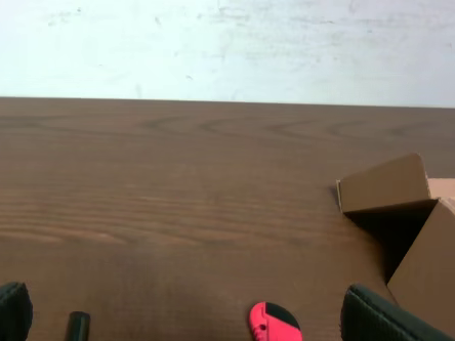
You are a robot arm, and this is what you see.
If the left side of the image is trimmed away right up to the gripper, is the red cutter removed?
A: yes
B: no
B
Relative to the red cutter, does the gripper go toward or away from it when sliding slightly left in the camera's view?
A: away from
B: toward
A
